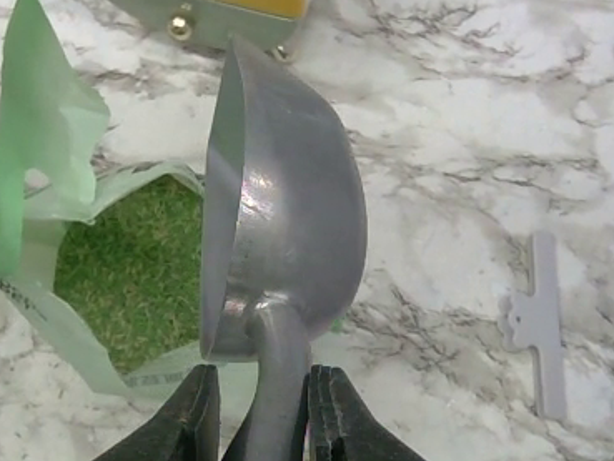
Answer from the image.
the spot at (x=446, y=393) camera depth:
51.3cm
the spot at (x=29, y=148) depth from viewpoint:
32.9cm
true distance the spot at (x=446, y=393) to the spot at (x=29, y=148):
35.4cm
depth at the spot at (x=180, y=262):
57.0cm
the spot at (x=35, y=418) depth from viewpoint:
54.9cm
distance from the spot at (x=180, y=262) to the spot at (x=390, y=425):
22.5cm
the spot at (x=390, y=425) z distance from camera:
51.1cm
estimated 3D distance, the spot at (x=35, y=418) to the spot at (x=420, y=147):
40.8cm
